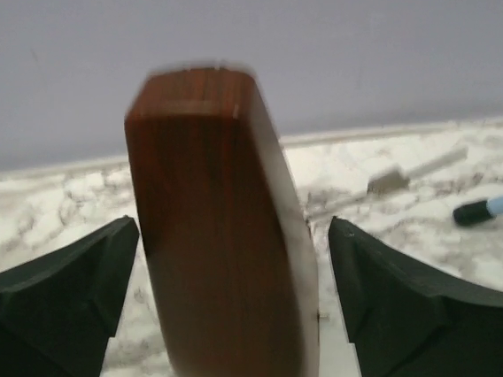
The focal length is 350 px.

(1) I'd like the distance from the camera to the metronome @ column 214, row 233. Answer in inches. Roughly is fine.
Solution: 5 in.
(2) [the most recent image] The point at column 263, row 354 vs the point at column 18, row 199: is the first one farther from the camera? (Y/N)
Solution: N.
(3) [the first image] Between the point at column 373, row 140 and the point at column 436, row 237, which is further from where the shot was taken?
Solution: The point at column 373, row 140.
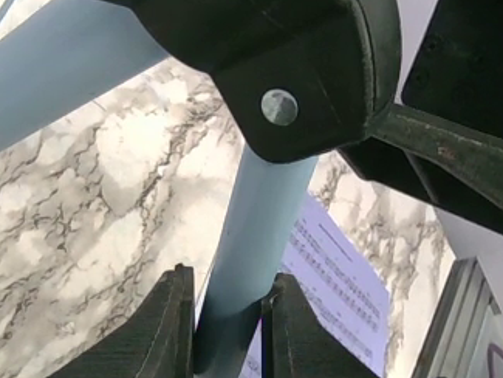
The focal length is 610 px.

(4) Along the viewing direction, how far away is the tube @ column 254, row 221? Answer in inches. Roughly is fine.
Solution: 5 in.
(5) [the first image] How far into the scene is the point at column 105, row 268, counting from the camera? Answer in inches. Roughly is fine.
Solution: 5 in.
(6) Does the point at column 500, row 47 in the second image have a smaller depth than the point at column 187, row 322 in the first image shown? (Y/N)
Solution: N.
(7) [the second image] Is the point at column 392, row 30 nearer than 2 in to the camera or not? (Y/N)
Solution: N.
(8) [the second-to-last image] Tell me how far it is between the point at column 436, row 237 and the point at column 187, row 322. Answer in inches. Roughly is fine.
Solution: 9 in.
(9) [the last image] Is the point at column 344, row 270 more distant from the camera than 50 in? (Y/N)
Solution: N.
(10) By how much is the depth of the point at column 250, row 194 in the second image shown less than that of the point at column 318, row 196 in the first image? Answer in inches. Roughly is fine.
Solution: 8 in.
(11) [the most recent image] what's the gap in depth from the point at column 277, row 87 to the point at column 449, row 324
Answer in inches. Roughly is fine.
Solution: 23 in.
